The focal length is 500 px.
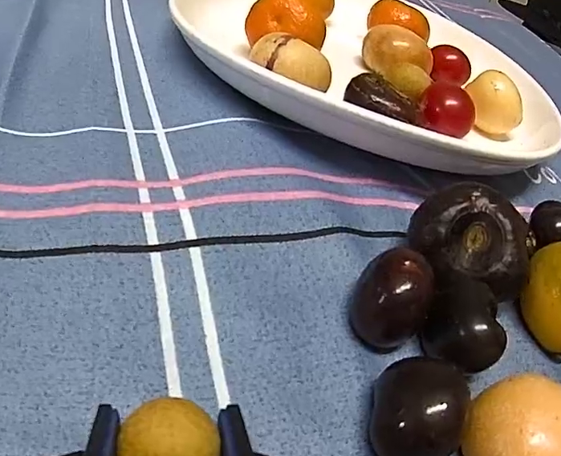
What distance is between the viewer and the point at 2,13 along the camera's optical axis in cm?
29.1

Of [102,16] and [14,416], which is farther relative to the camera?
[102,16]

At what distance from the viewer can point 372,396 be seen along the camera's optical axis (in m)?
0.14

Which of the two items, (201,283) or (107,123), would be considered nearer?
(201,283)

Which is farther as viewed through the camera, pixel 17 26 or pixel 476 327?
pixel 17 26

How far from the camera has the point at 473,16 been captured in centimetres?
48.7

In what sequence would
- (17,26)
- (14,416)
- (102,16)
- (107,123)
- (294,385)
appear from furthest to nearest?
(102,16)
(17,26)
(107,123)
(294,385)
(14,416)

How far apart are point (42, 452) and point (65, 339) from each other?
0.117 feet

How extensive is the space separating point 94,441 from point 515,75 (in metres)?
0.36

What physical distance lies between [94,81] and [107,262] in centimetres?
12.8

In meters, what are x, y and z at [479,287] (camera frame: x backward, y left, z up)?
(-0.156, -0.068, -0.018)

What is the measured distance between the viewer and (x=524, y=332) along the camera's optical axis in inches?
7.00

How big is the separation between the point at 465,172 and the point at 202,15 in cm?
18.4

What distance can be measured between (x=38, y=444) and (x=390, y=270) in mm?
113

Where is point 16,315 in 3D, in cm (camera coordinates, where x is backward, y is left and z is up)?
(-12.9, 7.7, -2.5)

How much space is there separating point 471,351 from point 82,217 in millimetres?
138

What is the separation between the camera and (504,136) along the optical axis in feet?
0.94

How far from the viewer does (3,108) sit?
0.667ft

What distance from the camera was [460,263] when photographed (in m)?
0.17

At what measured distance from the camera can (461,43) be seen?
14.28 inches

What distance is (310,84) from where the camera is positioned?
0.22 meters

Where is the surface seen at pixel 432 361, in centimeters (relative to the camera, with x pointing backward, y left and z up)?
(-12.9, -4.3, -3.5)

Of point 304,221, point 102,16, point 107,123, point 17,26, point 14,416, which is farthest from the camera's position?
point 102,16
